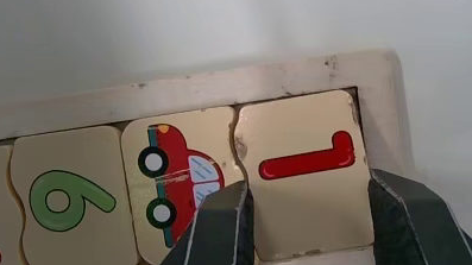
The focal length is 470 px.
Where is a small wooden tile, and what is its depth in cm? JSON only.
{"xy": [180, 159], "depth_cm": 11.1}
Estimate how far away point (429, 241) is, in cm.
7.1
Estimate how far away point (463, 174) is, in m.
0.11
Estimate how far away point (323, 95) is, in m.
0.11
